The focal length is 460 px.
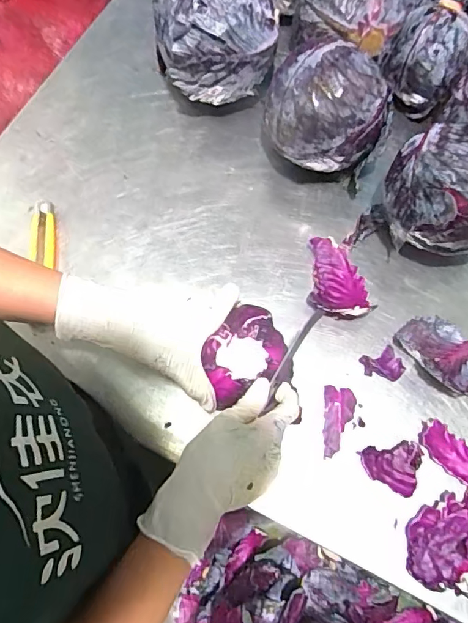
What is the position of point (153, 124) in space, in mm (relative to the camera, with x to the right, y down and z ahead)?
(-109, -254, 634)

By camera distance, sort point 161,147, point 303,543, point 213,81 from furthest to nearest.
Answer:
1. point 303,543
2. point 161,147
3. point 213,81

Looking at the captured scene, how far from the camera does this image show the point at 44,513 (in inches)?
10.49

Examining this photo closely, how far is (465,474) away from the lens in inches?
18.06

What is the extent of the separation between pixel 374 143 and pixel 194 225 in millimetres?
231

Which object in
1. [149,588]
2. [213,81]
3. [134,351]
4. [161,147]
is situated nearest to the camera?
[149,588]

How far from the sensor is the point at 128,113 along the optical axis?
2.097ft

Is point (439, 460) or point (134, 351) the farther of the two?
point (439, 460)

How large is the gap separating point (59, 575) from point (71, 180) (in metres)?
0.487

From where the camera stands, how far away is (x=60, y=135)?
630mm

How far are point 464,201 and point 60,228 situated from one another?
0.461 meters

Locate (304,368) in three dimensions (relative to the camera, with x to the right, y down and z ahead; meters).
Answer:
(0.079, 0.065, 0.511)

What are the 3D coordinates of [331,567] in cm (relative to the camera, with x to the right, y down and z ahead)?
(15.4, 40.2, 70.8)

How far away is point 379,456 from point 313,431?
0.072 metres

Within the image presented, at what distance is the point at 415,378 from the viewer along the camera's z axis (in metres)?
0.504

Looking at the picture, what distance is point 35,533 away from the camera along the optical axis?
0.830ft

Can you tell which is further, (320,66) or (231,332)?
(320,66)

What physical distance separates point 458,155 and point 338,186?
0.561 ft

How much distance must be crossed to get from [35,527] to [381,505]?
13.33 inches

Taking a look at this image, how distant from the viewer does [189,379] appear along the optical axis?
39.6 centimetres

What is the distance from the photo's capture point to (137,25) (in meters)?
0.687

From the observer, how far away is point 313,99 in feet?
1.624

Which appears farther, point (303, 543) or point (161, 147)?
point (303, 543)
